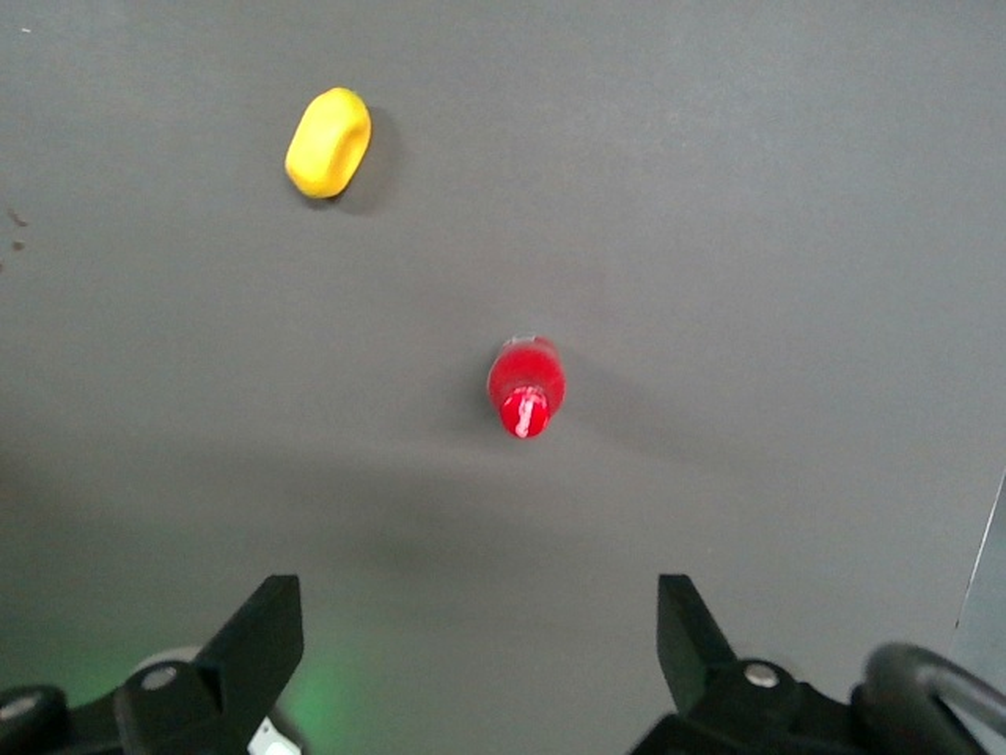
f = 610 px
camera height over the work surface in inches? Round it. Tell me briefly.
The camera is 20 inches above the work surface.
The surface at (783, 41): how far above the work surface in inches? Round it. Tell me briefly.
The surface at (783, 41) is 0 inches above the work surface.
